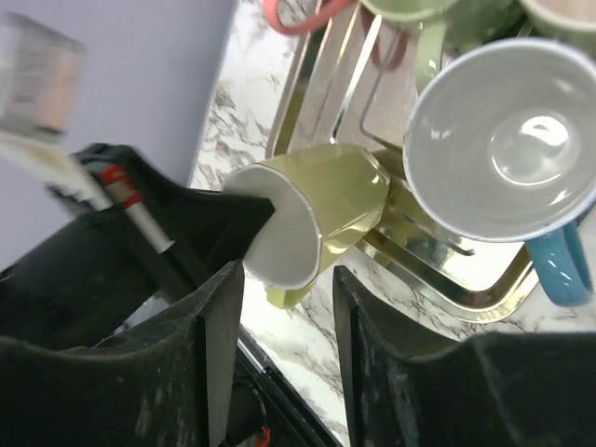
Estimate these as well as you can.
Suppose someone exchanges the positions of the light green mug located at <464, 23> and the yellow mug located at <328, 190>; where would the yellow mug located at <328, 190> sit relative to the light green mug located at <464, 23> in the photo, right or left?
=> Right.
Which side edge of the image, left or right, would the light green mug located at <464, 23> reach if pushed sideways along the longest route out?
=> Left.
